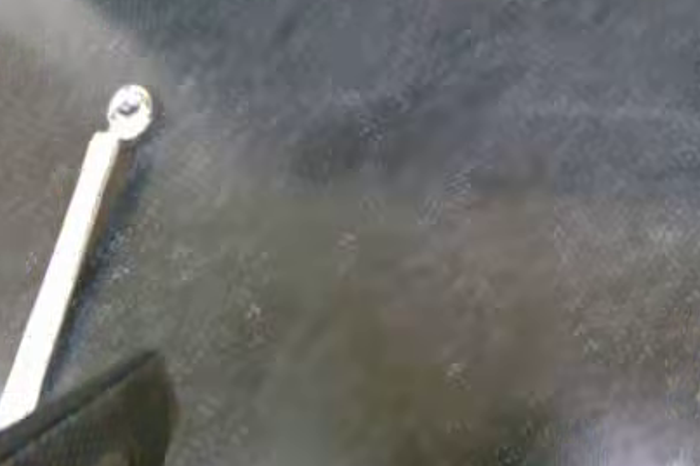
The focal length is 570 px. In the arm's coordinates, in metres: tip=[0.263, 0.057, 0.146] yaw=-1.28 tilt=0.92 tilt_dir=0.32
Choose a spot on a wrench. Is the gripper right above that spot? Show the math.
Wrench: pixel (66, 275)
Where the gripper would land: (463, 421)
Offset right in the picture ≈ -0.182 m
Offset up in the picture ≈ 0.054 m
Picture right, in the arm's axes = (cos(yaw), sin(yaw)) = (cos(-1.28), sin(-1.28)) = (0.287, -0.958)
Picture up, in the arm's axes = (-sin(yaw), cos(yaw)) = (0.958, 0.287)
Move = offset right × picture right + offset up × picture up = -0.182 × (0.287, -0.958) + 0.054 × (0.958, 0.287) = (-0.001, 0.190) m
Target = tip + move = (0.263, 0.057) + (-0.001, 0.190) = (0.262, 0.247) m
Length of the move = √((-0.001)² + 0.190²) = 0.190 m
Lined up (within 0.02 m)? 0.190 ≥ 0.02, so no
